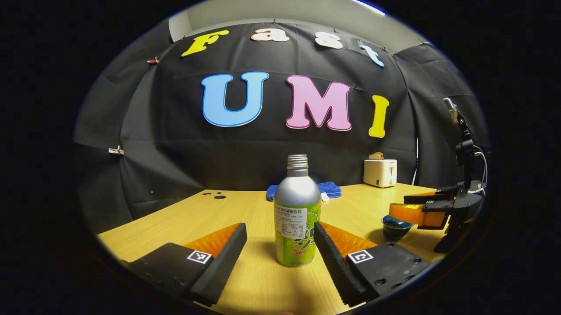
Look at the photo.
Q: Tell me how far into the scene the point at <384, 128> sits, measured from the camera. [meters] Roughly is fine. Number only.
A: 0.70
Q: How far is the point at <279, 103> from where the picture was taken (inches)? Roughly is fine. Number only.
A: 24
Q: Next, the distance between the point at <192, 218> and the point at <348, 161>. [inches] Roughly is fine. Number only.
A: 31
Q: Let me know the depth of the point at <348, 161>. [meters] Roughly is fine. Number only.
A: 0.71
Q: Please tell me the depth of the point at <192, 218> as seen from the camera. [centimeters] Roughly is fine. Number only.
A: 34
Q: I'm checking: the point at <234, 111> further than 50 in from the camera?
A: no
